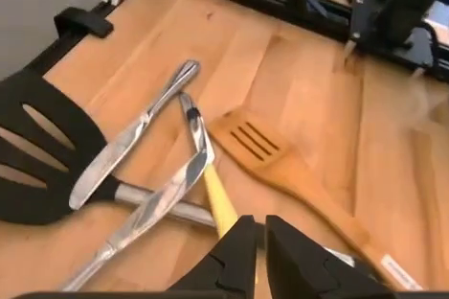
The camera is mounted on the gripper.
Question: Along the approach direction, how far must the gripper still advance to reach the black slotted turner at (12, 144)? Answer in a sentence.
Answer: It's 0.143 m.

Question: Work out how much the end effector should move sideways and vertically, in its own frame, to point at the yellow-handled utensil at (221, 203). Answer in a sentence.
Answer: Shift 0.021 m to the left and 0.055 m down.

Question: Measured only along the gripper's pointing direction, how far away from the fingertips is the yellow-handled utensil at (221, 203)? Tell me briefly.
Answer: 0.131 m or so.

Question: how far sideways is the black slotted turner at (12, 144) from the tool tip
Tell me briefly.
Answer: 0.188 m to the left or so.

